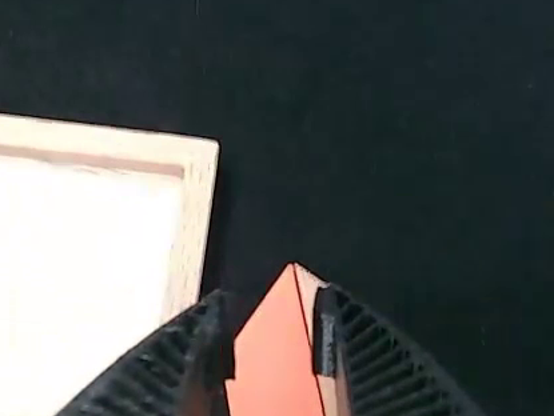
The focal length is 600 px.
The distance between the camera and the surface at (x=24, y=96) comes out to 20.8cm.
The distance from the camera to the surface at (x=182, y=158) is 20.0cm.
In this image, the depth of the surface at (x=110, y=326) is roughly 18.1cm.
